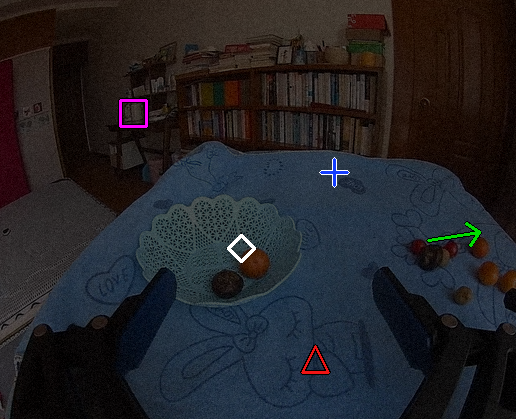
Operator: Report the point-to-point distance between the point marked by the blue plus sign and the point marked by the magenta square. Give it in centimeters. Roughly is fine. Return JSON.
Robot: {"estimate_cm": 238}
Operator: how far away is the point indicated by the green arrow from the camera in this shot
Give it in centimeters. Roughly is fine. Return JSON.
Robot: {"estimate_cm": 35}
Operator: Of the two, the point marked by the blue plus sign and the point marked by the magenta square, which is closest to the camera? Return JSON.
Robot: {"estimate": "point marked by the blue plus sign"}
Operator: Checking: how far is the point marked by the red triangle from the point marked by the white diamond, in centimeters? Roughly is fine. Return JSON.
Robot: {"estimate_cm": 20}
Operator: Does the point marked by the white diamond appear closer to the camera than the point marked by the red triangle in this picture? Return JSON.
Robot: {"estimate": false}
